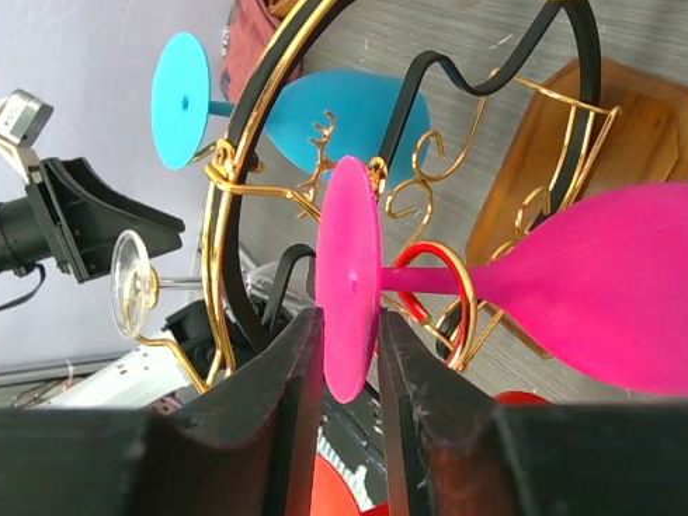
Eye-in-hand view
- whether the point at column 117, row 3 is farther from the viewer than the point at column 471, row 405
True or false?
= true
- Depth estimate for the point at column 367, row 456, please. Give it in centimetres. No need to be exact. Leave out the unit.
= 62
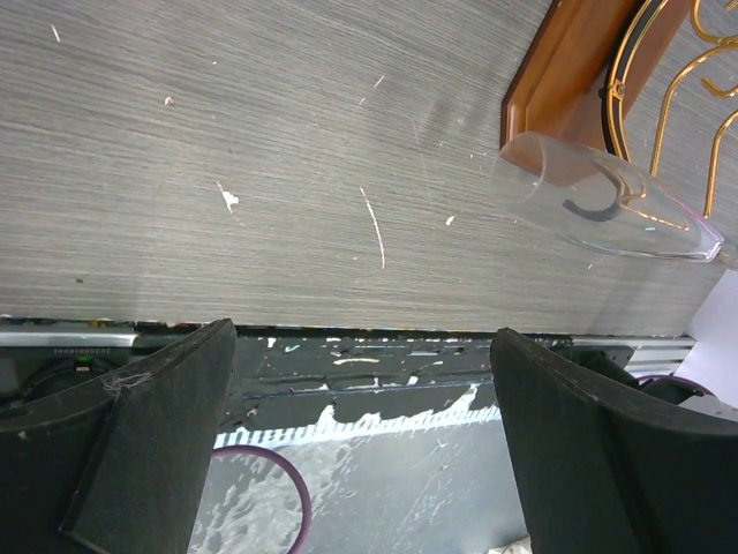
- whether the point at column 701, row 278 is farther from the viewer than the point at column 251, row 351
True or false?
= true
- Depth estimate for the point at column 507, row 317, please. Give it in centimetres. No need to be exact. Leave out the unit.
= 51
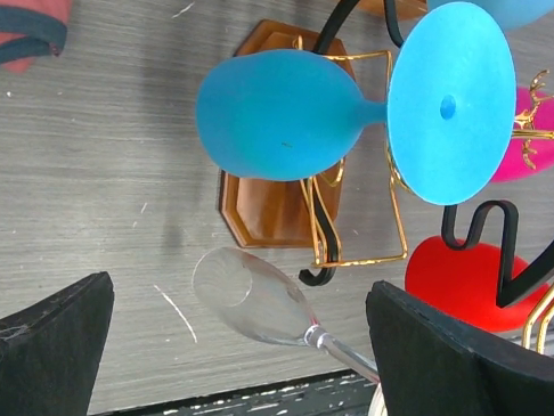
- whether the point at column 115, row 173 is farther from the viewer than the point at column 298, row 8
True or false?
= false
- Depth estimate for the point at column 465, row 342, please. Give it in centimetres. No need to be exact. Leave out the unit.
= 9
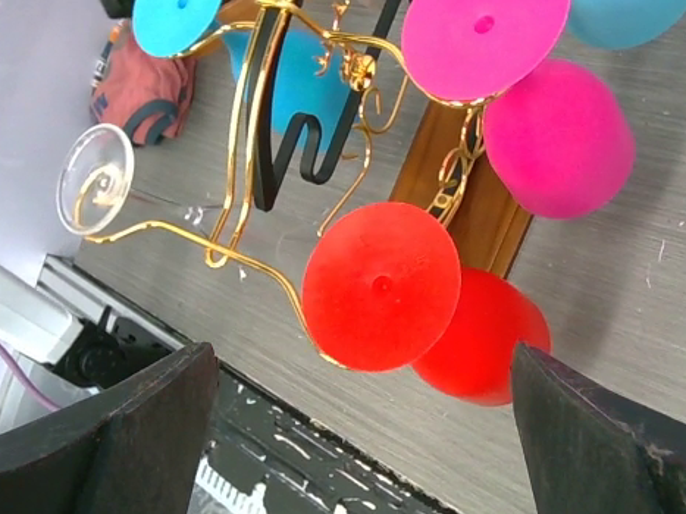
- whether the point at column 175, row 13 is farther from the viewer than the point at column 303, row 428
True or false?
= false
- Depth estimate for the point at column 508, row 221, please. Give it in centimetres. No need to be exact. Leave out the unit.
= 49
